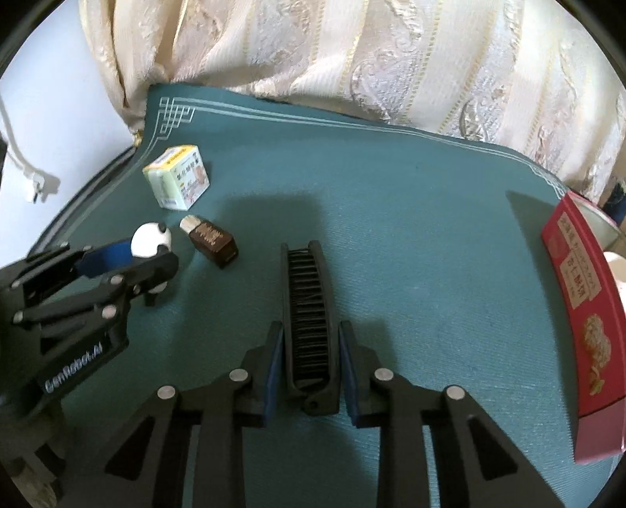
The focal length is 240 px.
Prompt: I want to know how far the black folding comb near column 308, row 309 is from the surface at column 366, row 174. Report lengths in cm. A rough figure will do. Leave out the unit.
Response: 17

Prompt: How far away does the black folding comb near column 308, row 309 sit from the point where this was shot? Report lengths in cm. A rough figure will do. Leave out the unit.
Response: 12

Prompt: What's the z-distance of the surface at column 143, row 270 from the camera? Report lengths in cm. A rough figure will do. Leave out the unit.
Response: 11

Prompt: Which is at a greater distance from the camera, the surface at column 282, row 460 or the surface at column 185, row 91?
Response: surface at column 185, row 91

